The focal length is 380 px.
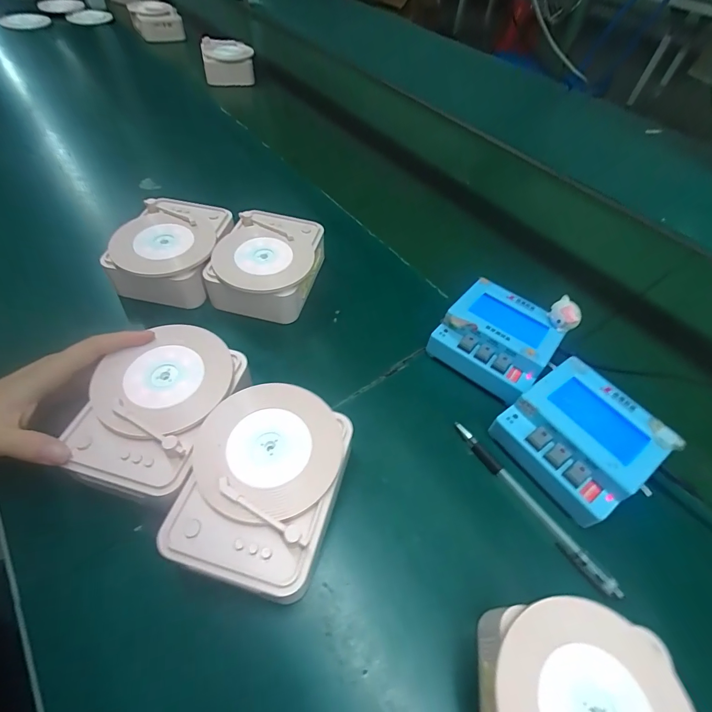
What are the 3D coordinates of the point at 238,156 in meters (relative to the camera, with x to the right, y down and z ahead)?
(-0.386, -0.653, 1.260)

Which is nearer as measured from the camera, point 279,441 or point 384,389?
point 279,441

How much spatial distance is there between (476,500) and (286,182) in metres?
1.105

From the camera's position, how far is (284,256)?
1.310 feet

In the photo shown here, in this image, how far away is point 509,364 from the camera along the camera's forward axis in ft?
1.163

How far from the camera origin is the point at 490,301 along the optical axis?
1.286 ft

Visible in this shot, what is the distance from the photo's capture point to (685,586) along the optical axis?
0.305 meters

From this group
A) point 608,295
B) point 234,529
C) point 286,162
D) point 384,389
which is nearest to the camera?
point 234,529

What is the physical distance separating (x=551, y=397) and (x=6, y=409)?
41.0 centimetres

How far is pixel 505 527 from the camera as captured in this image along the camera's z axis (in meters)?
0.306

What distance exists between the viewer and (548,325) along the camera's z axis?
1.233 ft

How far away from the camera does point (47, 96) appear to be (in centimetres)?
131.5

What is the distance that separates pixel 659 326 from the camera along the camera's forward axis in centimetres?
45.5

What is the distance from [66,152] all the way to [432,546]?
1.954 m

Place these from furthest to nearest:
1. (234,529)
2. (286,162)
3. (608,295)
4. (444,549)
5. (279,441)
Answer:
1. (286,162)
2. (608,295)
3. (444,549)
4. (279,441)
5. (234,529)

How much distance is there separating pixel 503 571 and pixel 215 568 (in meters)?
0.213

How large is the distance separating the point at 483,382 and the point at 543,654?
210 millimetres

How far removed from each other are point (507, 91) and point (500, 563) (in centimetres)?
171.9

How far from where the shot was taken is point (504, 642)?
21.4 cm

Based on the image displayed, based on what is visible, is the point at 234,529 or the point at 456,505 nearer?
the point at 234,529

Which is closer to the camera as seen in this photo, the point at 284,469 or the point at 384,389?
the point at 284,469

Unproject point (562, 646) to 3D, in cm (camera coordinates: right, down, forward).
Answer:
(11.5, 16.2, 21.3)

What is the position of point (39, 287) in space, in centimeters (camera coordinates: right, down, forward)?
(-115.9, -25.2, 140.5)
